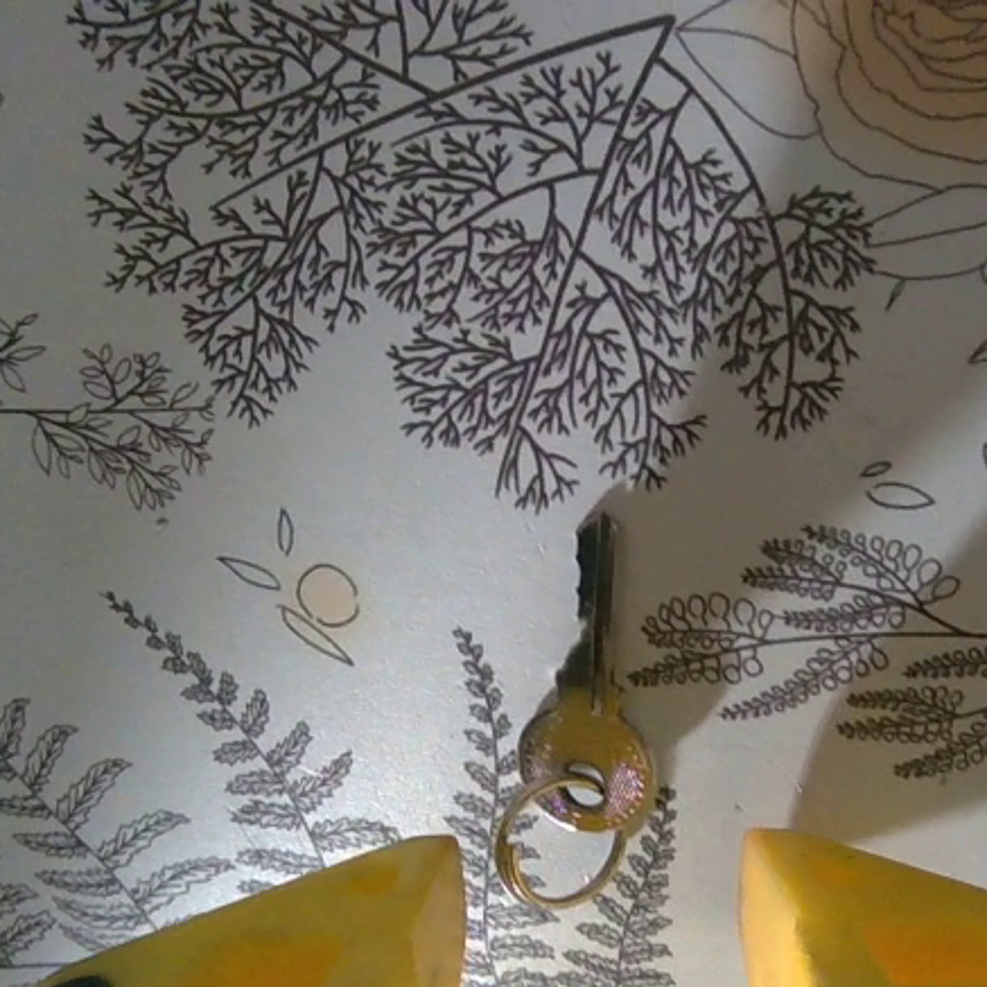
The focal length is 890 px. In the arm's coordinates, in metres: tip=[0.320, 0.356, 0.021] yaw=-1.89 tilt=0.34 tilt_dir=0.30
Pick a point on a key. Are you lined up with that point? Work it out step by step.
Key: at (588, 676)
Where the gripper would land: (612, 850)
Offset right in the picture ≈ -0.002 m
Offset up in the picture ≈ 0.020 m
Picture right, in the arm's axes = (cos(yaw), sin(yaw)) = (cos(-1.89), sin(-1.89)) = (-0.314, -0.949)
Picture up, in the arm's axes = (-sin(yaw), cos(yaw)) = (0.949, -0.314)
Move = offset right * picture right + offset up * picture up = -0.002 * (-0.314, -0.949) + 0.020 * (0.949, -0.314) = (0.020, -0.004) m
Goal = tip + move = (0.320, 0.356) + (0.020, -0.004) = (0.340, 0.352) m
Length of the move = sqrt(0.020^2 + (-0.004)^2) = 0.02040 m
Lined up (within 0.02 m)? 0.02040 >= 0.02, so no
